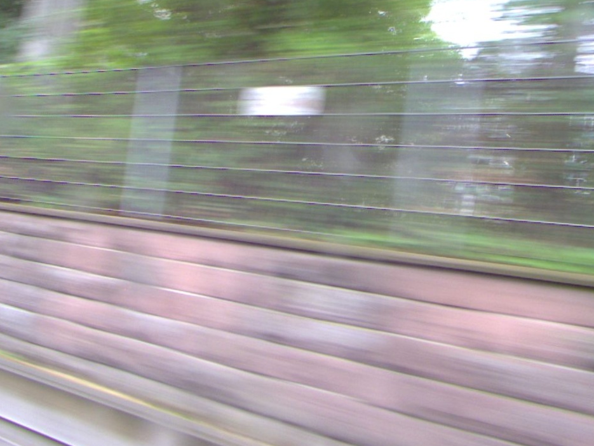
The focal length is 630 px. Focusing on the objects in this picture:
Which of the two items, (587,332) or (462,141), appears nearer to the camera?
(587,332)

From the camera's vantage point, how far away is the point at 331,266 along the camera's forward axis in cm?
415

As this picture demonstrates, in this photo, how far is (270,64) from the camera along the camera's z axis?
4.91m

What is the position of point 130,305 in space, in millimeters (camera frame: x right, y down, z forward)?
(-1355, 644, 5080)

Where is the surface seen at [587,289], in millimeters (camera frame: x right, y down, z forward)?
(1559, 341, 3365)

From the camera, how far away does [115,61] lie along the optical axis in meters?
6.82

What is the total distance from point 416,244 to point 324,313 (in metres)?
0.77

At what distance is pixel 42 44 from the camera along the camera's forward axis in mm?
7934

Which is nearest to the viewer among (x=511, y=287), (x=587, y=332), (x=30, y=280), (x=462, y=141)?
(x=587, y=332)

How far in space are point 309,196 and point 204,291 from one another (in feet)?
3.47

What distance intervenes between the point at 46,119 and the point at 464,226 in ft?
14.9

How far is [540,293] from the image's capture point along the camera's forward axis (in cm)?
348

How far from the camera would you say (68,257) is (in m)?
5.56

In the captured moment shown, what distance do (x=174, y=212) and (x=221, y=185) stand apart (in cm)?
53

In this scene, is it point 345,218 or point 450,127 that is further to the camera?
point 345,218

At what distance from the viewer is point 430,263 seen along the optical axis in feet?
12.5

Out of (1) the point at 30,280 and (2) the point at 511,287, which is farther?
(1) the point at 30,280

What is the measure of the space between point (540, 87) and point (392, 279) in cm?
145

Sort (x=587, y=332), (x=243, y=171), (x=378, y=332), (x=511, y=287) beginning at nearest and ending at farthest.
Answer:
1. (x=587, y=332)
2. (x=511, y=287)
3. (x=378, y=332)
4. (x=243, y=171)

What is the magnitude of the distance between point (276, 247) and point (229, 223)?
71 cm

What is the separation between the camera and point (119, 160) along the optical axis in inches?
234

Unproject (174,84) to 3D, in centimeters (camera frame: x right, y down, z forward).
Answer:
(-106, -115, 544)

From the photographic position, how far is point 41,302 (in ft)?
18.8
